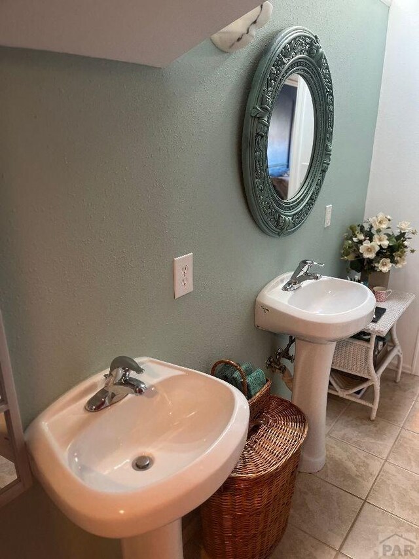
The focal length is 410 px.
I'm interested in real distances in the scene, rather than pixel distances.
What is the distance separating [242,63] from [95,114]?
2.07ft

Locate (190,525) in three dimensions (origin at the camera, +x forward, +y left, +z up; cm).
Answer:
(153, 7, -92)

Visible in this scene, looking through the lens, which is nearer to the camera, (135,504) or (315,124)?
(135,504)

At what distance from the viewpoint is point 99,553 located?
117 centimetres

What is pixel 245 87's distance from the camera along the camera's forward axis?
1.35m

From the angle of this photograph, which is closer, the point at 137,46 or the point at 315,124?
the point at 137,46

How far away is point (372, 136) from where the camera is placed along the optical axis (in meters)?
2.41

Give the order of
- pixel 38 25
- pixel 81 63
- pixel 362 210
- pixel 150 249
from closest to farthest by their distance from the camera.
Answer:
pixel 38 25
pixel 81 63
pixel 150 249
pixel 362 210

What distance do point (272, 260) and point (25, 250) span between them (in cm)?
110

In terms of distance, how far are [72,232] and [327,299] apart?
4.26ft

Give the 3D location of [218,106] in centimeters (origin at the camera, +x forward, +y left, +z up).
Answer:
(125, -3, 53)

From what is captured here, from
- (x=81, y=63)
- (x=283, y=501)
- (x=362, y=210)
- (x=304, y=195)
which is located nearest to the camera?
(x=81, y=63)

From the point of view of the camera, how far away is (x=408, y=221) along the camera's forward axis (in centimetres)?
240

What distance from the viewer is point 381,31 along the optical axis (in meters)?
2.18

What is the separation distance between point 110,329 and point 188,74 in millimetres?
720

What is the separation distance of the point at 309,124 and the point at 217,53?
68 centimetres

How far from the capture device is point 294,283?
5.68 feet

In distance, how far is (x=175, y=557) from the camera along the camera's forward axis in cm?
102

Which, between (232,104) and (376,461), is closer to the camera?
(232,104)

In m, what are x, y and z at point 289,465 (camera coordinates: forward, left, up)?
(1.35, -0.26, -0.61)

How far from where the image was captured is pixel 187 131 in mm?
1159

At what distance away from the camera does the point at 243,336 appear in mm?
1637

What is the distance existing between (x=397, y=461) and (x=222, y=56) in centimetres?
184
